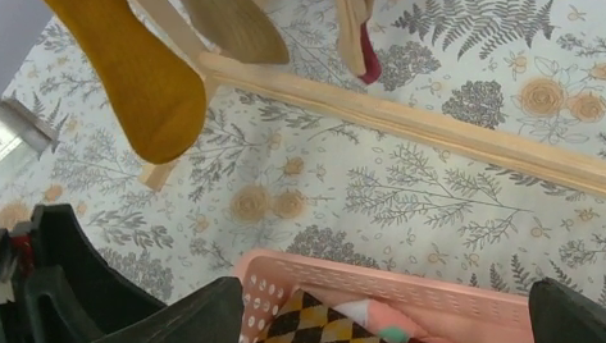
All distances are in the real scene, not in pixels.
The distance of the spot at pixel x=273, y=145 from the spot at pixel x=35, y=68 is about 344 millimetres.
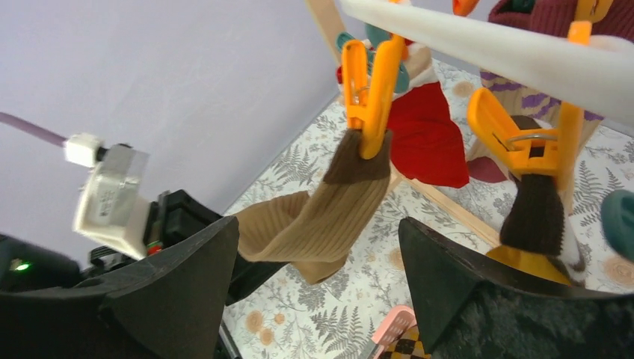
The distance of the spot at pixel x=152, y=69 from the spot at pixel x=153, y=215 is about 420 millimetres.
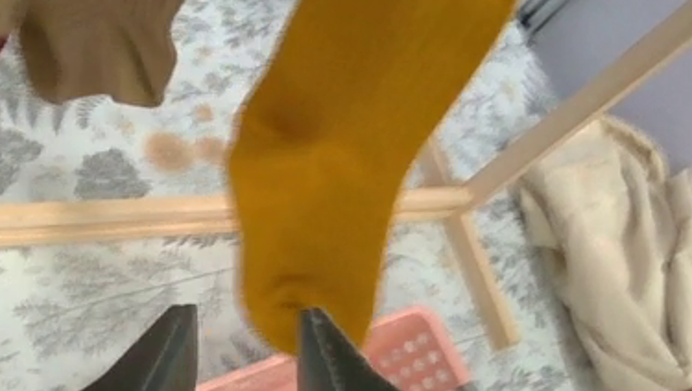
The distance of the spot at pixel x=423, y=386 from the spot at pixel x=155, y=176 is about 262 millimetres.
